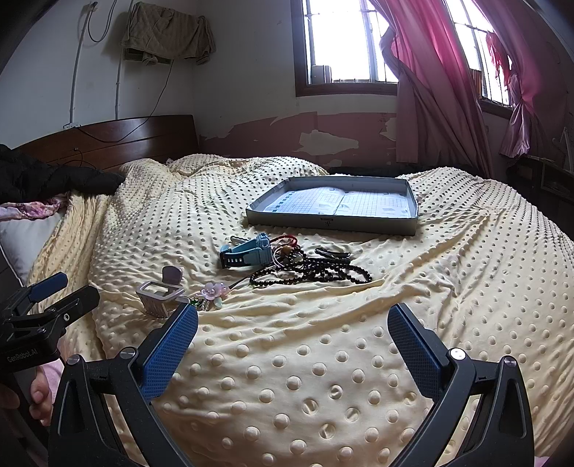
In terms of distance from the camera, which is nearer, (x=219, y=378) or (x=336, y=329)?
(x=219, y=378)

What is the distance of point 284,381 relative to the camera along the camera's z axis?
0.445ft

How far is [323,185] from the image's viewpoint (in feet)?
2.031

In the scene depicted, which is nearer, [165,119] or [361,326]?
[361,326]

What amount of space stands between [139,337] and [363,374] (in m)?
0.212

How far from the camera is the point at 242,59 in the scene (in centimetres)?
126.8

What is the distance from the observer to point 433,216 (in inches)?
15.98

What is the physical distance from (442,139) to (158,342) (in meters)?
1.422

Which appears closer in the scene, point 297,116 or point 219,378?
point 219,378

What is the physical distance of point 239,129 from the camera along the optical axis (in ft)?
4.940

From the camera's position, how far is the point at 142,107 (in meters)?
1.123

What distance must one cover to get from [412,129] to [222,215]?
114.3 centimetres

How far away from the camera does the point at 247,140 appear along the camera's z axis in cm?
151.9

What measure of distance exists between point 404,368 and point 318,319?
0.087 m

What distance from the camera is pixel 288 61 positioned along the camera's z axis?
3.885 ft

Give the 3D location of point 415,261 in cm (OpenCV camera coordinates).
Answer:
(17.0, 3.6, 26.1)

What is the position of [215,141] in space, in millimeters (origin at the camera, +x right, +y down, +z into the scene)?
(-562, -723, 1612)

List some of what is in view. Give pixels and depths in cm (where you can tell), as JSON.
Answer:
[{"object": "blue watch", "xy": [249, 250]}, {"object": "gray tray", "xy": [331, 225], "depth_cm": 40.1}, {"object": "little pink flower", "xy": [215, 289], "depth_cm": 24.5}]
